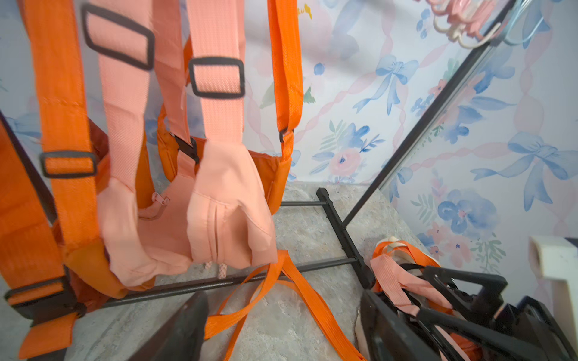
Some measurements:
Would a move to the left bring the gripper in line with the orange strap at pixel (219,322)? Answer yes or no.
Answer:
yes
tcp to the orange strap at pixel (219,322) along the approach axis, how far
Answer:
about 11.6cm
